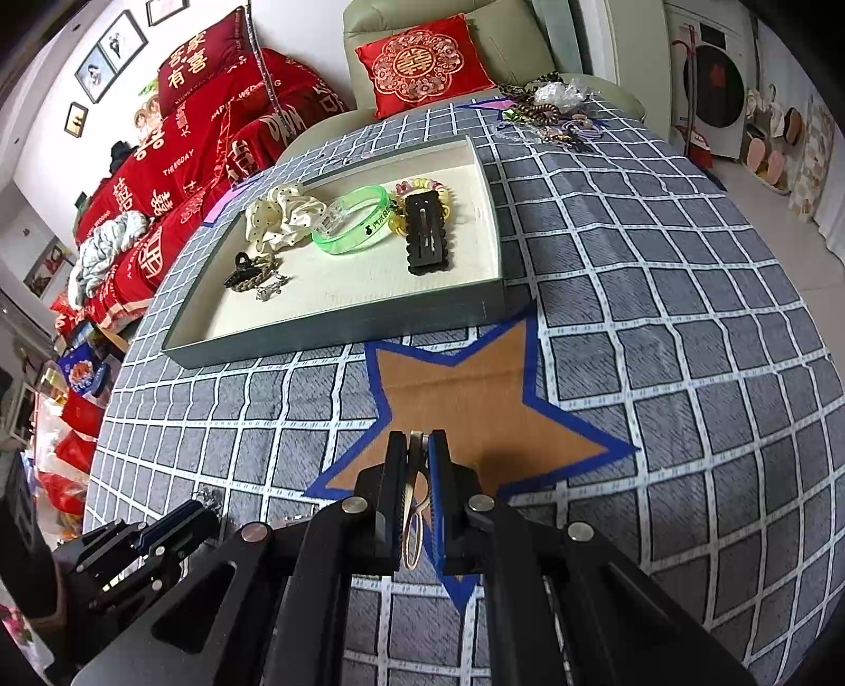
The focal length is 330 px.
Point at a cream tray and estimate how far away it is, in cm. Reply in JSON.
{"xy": [368, 303], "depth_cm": 16.8}
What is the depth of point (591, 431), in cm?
13.4
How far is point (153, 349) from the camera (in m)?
0.317
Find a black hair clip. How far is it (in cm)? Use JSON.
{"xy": [423, 210], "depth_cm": 23.5}
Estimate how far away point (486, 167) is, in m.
0.276
